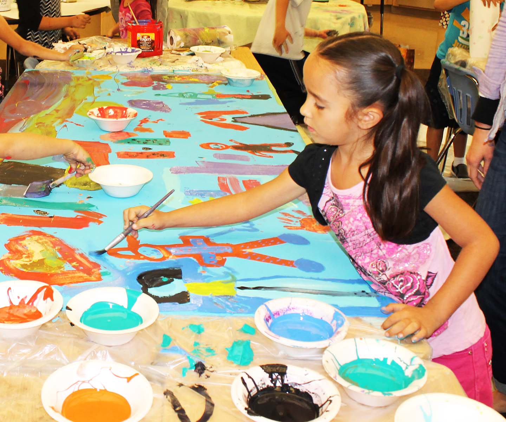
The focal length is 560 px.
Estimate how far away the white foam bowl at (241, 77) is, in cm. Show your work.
Endpoints: (222, 75), (261, 75)
True size ≈ 19.2 cm
Size in the image = 261 - 222 = 39 px
Depth = focal length × true size / size in the image = 560 × 19.2 / 39 = 275.7 cm
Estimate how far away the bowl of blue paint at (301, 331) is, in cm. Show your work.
Endpoints: (255, 325), (348, 325)
True size ≈ 18.1 cm
Size in the image = 348 - 255 = 93 px
Depth = focal length × true size / size in the image = 560 × 18.1 / 93 = 109.0 cm
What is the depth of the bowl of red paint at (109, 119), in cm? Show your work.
Endpoints: (87, 114), (137, 114)
True size ≈ 19.2 cm
Size in the image = 137 - 87 = 50 px
Depth = focal length × true size / size in the image = 560 × 19.2 / 50 = 215.0 cm
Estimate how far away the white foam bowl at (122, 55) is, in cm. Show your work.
Endpoints: (107, 52), (141, 52)
True size ≈ 17.9 cm
Size in the image = 141 - 107 = 34 px
Depth = focal length × true size / size in the image = 560 × 17.9 / 34 = 294.8 cm
